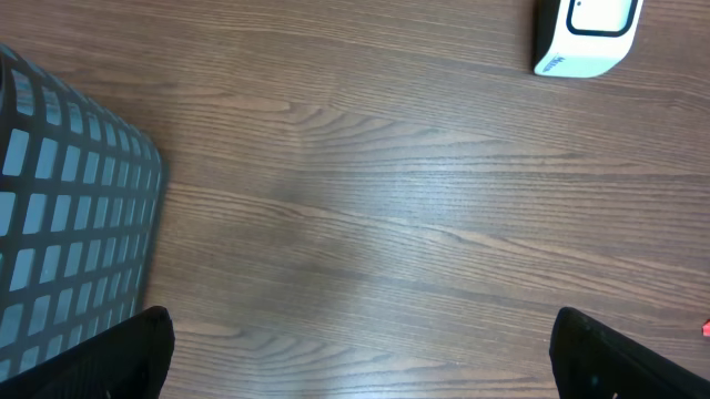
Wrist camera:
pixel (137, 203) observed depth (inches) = 14.3
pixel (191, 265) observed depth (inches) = 17.3
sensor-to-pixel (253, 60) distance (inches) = 17.8
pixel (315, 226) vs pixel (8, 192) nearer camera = pixel (8, 192)
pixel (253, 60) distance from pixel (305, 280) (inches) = 11.2
